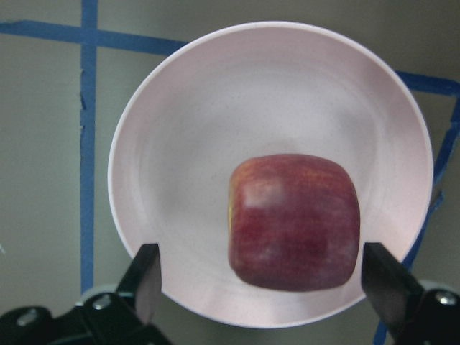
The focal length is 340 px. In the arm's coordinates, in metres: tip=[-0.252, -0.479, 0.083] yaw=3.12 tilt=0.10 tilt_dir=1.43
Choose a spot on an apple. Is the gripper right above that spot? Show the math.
Apple: at (295, 208)
Spot straight below the gripper: (260, 252)
Offset right in the image ≈ 0.017 m
Offset up in the image ≈ 0.020 m
Image right, in the arm's axes = (cos(yaw), sin(yaw)) = (cos(3.12), sin(3.12)) = (-1.000, 0.022)
Image up, in the arm's axes = (-sin(yaw), cos(yaw)) = (-0.022, -1.000)
Move = offset right × image right + offset up × image up = 0.017 × (-1.000, 0.022) + 0.020 × (-0.022, -1.000) = (-0.017, -0.020) m
Goal = tip + move = (-0.252, -0.479) + (-0.017, -0.020) = (-0.269, -0.499) m
Distance to move = √((-0.017)² + (-0.020)²) = 0.026 m
Lined up (within 0.02 m)? 0.026 ≥ 0.02, so no
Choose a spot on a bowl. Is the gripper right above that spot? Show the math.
Bowl: at (261, 88)
Spot straight below the gripper: (260, 252)
Offset right in the image ≈ 0.003 m
Offset up in the image ≈ 0.071 m
Image right, in the arm's axes = (cos(yaw), sin(yaw)) = (cos(3.12), sin(3.12)) = (-1.000, 0.022)
Image up, in the arm's axes = (-sin(yaw), cos(yaw)) = (-0.022, -1.000)
Move = offset right × image right + offset up × image up = 0.003 × (-1.000, 0.022) + 0.071 × (-0.022, -1.000) = (-0.005, -0.071) m
Goal = tip + move = (-0.252, -0.479) + (-0.005, -0.071) = (-0.257, -0.550) m
Distance to move = √((-0.005)² + (-0.071)²) = 0.071 m
Lined up (within 0.02 m)? 0.071 ≥ 0.02, so no
